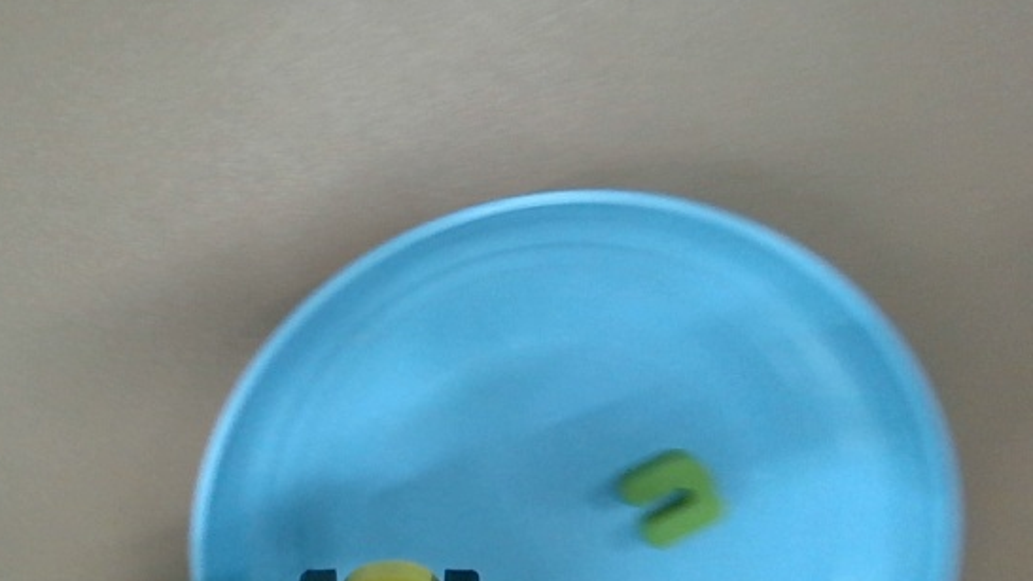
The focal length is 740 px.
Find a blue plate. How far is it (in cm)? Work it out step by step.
Location: (451, 407)
Opposite edges: (243, 379), (958, 538)
Span in the image = √((958 − 243)² + (538 − 379)²) = 732 px
True span ≈ 18.7 cm
Depth = focal length × true span / span in the image = 740 × 18.7 / 732 = 18.9 cm
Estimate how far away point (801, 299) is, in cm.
18.2
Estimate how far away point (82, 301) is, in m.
0.199
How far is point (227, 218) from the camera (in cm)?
19.4
